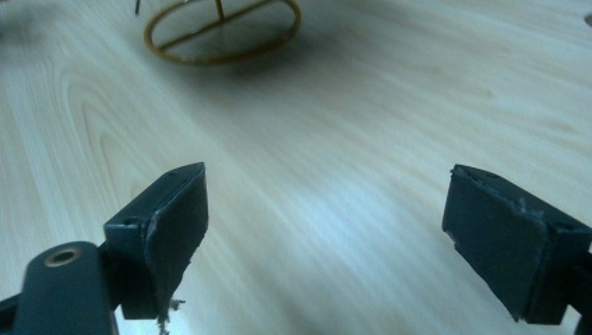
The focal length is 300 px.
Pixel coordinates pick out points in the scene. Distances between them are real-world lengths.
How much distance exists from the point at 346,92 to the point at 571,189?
0.14m

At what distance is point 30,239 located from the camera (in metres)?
0.16

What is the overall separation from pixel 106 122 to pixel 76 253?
18.9cm

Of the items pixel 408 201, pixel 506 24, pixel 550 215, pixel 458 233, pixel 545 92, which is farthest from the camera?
pixel 506 24

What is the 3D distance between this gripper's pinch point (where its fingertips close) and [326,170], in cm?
6.7

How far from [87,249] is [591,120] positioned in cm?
27.0

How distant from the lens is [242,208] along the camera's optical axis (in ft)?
0.54

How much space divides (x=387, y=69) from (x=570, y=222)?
0.20 m

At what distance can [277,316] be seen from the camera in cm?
12.9

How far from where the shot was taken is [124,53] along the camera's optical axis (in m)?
0.28

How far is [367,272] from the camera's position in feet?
0.46

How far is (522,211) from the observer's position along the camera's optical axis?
2.61 inches

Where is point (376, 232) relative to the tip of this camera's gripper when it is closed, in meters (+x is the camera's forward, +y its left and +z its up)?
(0.039, -0.032, -0.026)

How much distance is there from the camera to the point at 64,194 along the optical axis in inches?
6.96

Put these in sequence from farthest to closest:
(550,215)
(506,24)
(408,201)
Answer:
(506,24), (408,201), (550,215)

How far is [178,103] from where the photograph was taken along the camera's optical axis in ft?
0.75

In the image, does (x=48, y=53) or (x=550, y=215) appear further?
(x=48, y=53)

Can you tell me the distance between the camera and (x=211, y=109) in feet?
0.73

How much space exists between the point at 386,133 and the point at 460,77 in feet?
0.29

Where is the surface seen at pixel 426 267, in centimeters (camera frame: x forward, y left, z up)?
(13.9, -6.0, -4.6)

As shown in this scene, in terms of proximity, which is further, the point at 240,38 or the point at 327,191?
the point at 240,38

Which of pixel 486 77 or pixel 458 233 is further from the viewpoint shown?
pixel 486 77

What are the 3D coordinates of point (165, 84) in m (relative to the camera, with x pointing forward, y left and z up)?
(0.246, 0.106, 0.067)

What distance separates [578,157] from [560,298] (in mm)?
160

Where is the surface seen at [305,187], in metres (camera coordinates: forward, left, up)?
(0.172, -0.005, -0.012)

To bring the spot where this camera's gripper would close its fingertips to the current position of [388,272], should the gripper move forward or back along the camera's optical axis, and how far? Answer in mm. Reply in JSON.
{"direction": "forward", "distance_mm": 26}

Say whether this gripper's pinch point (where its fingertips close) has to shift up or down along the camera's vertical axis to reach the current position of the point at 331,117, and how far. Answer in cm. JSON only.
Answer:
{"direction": "up", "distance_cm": 4.0}
